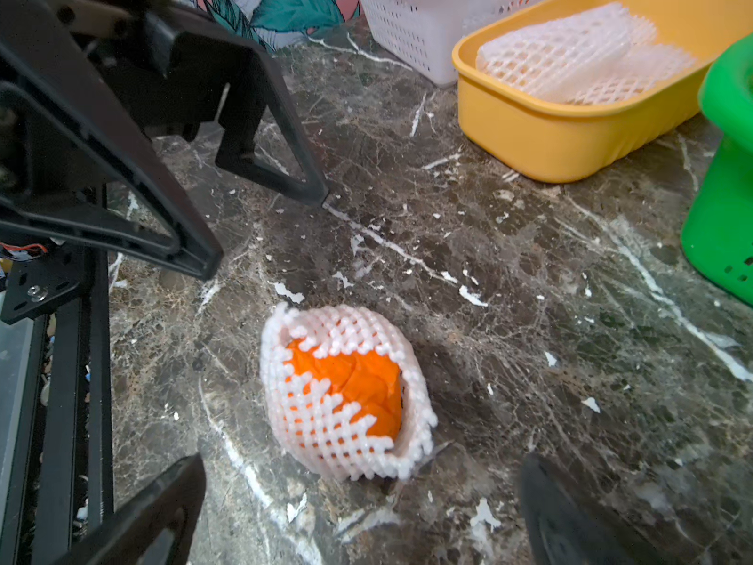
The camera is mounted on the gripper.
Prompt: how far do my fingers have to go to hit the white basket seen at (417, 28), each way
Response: 6.0 cm to the right, 17.2 cm up and 36.1 cm forward, relative to the hand.

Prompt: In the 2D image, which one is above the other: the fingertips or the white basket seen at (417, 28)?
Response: In the 2D image, the white basket seen at (417, 28) is above the fingertips.

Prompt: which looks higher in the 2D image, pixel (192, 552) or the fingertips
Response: In the 2D image, the fingertips appear higher than pixel (192, 552).

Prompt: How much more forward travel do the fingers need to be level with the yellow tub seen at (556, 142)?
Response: The yellow tub is 18.7 cm ahead.

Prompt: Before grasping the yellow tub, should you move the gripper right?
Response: yes

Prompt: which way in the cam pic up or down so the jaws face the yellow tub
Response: It has to go up to point at the yellow tub.

